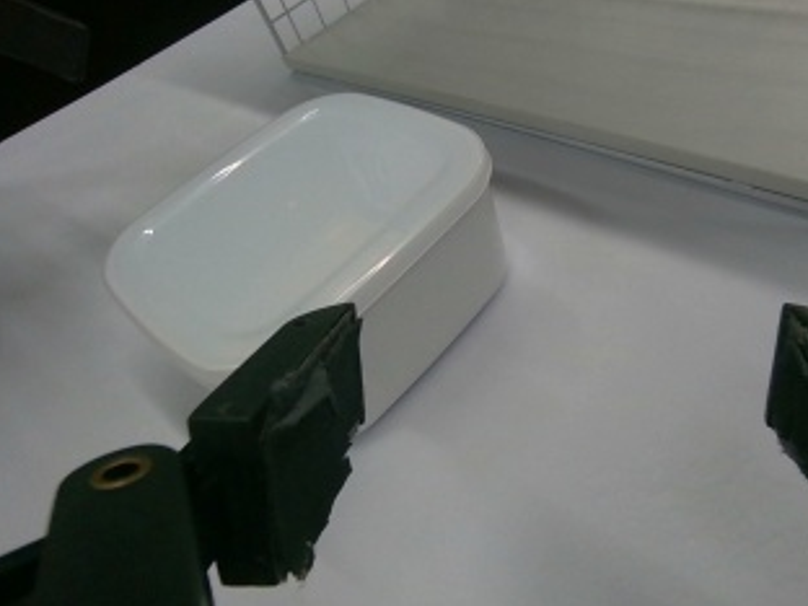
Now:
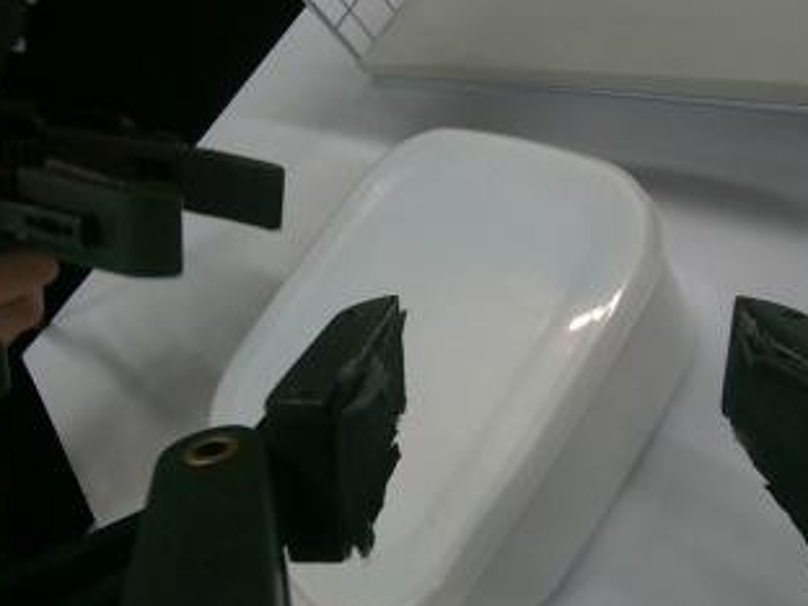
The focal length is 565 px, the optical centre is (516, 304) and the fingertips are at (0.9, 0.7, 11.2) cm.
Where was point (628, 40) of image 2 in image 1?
[505, 84]
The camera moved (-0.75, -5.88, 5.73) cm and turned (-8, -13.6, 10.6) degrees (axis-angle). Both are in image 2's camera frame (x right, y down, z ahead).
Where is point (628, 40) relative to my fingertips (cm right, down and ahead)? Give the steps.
Match in image 1: (505, 84)
Lens distortion: small
With the camera's turn undone = (505, 84) rotated by (8, 13.6, -10.6) degrees = (592, -24)
Disparity in y = -24 - 40 = -64 px
Pixels from centre = -24 - 304 = -328 px
Depth = (focal length · move down - pixels from centre · move ahead) / disparity = (565 · (-5.88) - (-328) · 5.73) / (-64) = (-3322.2 - (-1879.44)) / (-64) = -1442.76 / (-64) = 22.5 cm
Right of the camera = (x - centre x) · depth / focal length = (628 - 516) · 22.5 / 565 = 4.5 cm
Down from the camera = (y - centre y) · depth / focal length = (40 - 304) · 22.5 / 565 = -10.5 cm
Offset = (right, down, depth) - fingertips = (4.5, -10.5, 22.5) - (0.9, 0.7, 11.2) = (3.6, -11.2, 11.3) cm
Would closing now pinch that exact spot? no
